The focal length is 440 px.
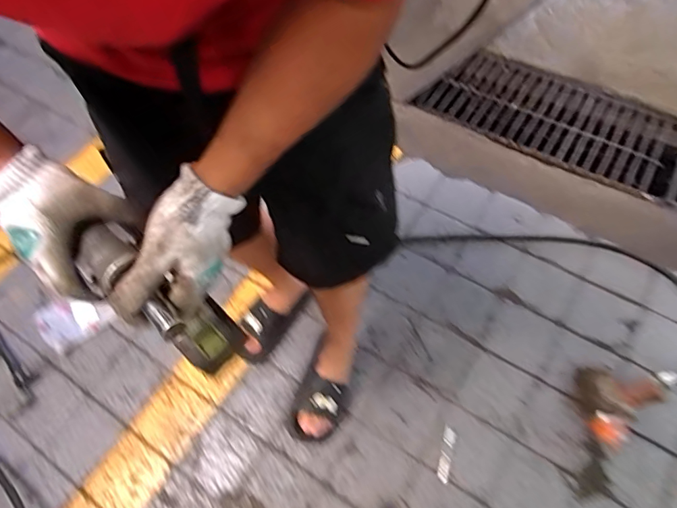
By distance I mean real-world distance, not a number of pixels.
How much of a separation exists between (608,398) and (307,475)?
0.69 meters

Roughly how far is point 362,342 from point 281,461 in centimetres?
33.5

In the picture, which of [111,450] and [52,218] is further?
[111,450]

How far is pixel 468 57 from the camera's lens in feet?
5.88

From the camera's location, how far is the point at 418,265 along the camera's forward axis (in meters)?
1.24

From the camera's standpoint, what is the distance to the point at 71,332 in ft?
3.83

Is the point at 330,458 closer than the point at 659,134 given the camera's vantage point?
Yes

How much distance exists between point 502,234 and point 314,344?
0.62 metres

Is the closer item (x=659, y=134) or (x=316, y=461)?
(x=316, y=461)

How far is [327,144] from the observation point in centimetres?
58.1

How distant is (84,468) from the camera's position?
1.03 metres

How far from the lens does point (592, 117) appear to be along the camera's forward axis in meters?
1.62

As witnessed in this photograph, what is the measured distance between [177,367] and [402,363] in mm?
572

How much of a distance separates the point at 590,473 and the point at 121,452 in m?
1.07

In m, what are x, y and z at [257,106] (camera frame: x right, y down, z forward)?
(-0.068, -0.124, 0.371)

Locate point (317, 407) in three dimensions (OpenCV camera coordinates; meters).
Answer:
(-0.047, 0.341, 0.983)

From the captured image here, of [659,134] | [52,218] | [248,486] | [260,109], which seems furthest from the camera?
[659,134]

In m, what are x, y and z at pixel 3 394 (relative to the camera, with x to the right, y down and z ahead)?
(-0.847, 0.355, 1.112)

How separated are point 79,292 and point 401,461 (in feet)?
2.67

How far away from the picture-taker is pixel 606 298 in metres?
1.15

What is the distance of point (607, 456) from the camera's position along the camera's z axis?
0.97 m

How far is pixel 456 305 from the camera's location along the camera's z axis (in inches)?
45.95

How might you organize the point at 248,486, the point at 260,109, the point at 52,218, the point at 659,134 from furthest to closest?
the point at 659,134, the point at 248,486, the point at 52,218, the point at 260,109
